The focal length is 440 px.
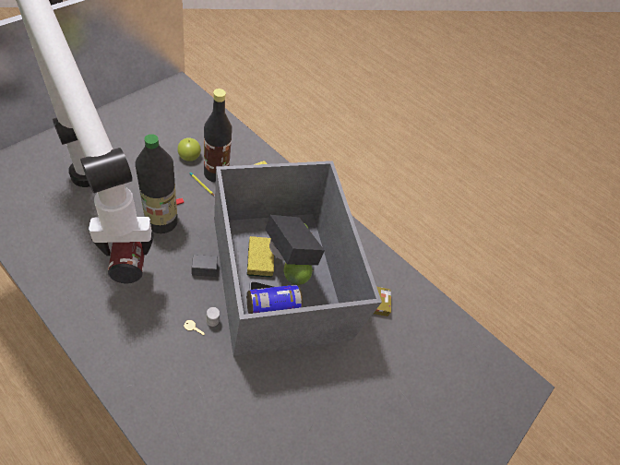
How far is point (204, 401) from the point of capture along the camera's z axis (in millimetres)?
965

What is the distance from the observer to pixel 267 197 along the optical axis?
1.20 metres

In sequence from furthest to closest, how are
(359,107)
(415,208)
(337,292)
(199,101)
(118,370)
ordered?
1. (359,107)
2. (415,208)
3. (199,101)
4. (337,292)
5. (118,370)

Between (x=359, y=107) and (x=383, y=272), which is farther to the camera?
(x=359, y=107)

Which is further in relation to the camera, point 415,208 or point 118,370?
point 415,208

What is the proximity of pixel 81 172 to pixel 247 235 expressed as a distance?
0.50 m

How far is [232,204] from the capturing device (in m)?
1.19

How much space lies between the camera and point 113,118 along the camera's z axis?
138.2 cm

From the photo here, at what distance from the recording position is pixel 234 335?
967 mm

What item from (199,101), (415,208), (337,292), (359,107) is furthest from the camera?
(359,107)

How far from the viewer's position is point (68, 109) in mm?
769

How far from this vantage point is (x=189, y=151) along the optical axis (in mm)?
1295

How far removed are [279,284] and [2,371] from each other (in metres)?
1.16

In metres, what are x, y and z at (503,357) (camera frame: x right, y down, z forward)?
(0.490, 0.319, 1.183)

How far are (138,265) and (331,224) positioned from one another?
0.49 m

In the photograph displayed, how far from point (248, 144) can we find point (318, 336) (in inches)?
27.29

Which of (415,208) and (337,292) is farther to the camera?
(415,208)

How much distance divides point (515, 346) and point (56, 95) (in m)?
1.98

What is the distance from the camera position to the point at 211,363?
101.5 cm

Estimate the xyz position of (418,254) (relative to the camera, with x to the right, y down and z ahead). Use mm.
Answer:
(520, 105, 2205)

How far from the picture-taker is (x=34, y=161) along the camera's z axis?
1.23 meters

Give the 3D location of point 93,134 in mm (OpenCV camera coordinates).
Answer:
(-391, -178, 771)

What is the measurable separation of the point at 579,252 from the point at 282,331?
2.05 meters
